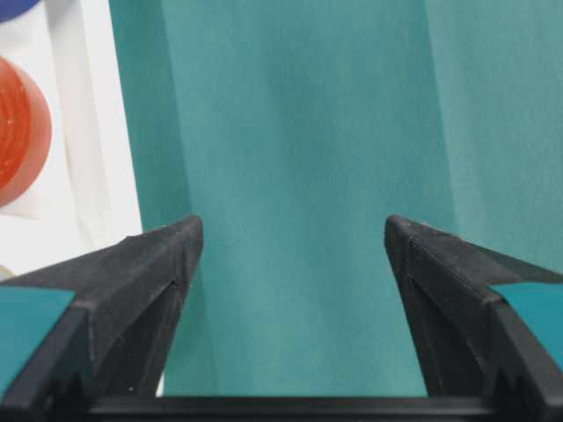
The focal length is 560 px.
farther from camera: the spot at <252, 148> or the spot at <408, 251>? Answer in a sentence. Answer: Ranking the spot at <252, 148> and the spot at <408, 251> by depth, the farther comes out as the spot at <252, 148>.
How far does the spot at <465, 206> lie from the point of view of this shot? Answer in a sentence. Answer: The spot at <465, 206> appears at a camera distance of 0.242 m.
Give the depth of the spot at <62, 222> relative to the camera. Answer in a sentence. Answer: The spot at <62, 222> appears at a camera distance of 0.251 m.
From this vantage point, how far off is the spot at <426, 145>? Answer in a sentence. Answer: The depth at the spot at <426, 145> is 0.244 m.
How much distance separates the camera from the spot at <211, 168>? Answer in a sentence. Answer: The image puts the spot at <211, 168> at a depth of 0.250 m.
